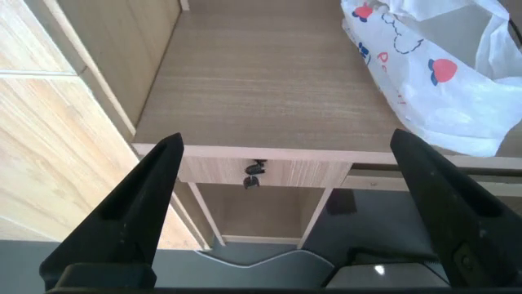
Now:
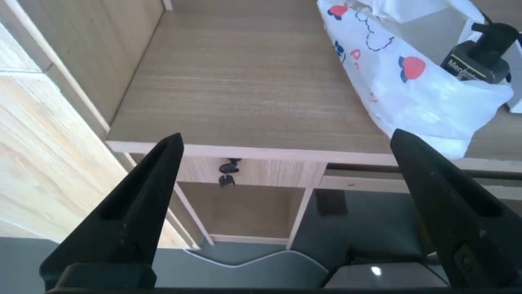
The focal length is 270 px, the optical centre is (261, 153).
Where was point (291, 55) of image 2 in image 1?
[312, 56]
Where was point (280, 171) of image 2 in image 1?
[303, 172]
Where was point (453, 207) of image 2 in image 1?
on the gripper
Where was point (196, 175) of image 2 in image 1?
[219, 176]
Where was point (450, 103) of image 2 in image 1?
[485, 102]
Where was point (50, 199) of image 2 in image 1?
[67, 202]
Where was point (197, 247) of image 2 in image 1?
[209, 248]
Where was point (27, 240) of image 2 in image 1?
[37, 243]
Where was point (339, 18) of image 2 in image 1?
[365, 20]
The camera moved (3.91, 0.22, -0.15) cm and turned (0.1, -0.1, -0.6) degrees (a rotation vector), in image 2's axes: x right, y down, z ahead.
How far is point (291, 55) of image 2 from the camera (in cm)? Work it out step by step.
Same point in image 1: (312, 56)
Lens distortion: small
Corrected for the turn = (312, 56) rotated by (-0.1, 0.1, 0.6) degrees = (313, 57)
Disparity in x = 313 − 291 = 22 px
Pixels from centre = 313 − 261 = 52 px
Depth = (focal length × move right − pixels from centre × move ahead) / disparity = (270 × 3.91 − 52 × (-0.15)) / 22 = (1055.7 − (-7.8)) / 22 = 1063.5 / 22 = 48.3 cm
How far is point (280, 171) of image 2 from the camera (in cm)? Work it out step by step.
Same point in image 1: (303, 172)
Lens distortion: small
Corrected for the turn = (303, 172) rotated by (-0.1, 0.1, 0.6) degrees = (303, 173)
Disparity in x = 303 − 280 = 23 px
Pixels from centre = 303 − 261 = 42 px
Depth = (focal length × move right − pixels from centre × move ahead) / disparity = (270 × 3.91 − 42 × (-0.15)) / 23 = (1055.7 − (-6.3)) / 23 = 1062 / 23 = 46.2 cm
